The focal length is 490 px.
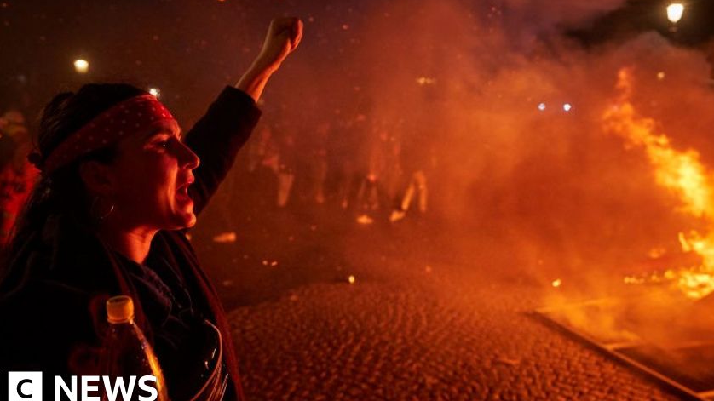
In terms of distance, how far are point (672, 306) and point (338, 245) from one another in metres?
4.71

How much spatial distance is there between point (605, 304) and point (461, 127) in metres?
6.03

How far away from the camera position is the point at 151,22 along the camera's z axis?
9.98 meters

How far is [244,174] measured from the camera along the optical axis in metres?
10.9

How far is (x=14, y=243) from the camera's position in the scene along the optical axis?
1316 millimetres

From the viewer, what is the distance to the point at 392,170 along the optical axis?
39.1ft

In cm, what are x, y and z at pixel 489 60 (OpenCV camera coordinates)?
(235, -250, 883)

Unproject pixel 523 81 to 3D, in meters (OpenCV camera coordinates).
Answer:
(3.14, -2.26, 9.42)

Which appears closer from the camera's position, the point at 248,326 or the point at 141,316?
the point at 141,316

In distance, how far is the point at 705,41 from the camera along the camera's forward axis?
24.4 feet

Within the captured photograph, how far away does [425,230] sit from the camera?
9.86 m

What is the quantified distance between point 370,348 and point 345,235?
479cm

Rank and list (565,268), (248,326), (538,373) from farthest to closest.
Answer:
(565,268)
(248,326)
(538,373)

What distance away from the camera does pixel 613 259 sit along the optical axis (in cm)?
758

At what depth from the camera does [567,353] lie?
4.45 metres

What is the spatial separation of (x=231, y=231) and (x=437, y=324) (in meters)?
5.07

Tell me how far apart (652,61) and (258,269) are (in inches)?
285

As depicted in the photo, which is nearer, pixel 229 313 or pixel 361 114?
pixel 229 313

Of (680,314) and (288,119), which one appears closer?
(680,314)

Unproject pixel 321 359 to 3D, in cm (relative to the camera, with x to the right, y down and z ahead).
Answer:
(-30, 135, 419)

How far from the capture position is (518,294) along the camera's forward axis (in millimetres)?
6019

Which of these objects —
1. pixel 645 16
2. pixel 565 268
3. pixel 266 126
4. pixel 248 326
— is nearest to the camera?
pixel 248 326

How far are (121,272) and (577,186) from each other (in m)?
11.4
